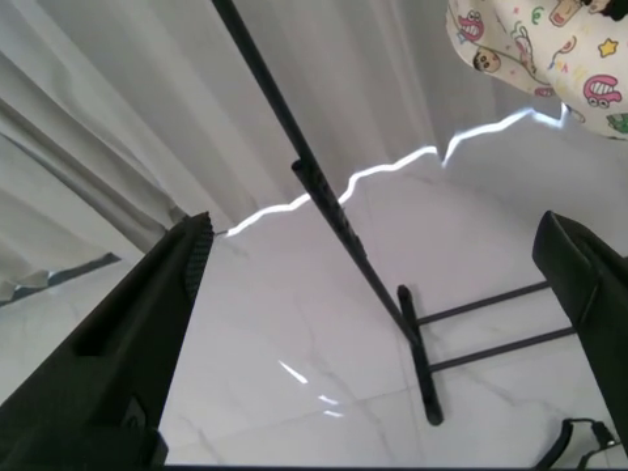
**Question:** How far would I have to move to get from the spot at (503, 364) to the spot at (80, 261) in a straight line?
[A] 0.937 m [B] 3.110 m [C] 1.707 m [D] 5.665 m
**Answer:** C

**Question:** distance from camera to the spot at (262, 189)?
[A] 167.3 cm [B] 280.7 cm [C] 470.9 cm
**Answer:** A

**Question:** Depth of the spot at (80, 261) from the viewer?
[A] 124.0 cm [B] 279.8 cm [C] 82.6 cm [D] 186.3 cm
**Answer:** D

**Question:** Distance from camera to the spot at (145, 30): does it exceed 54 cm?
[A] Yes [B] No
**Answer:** A

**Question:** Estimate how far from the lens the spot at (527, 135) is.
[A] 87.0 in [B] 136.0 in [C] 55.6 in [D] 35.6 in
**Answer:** C

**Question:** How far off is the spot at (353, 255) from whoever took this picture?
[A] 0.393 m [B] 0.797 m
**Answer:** B

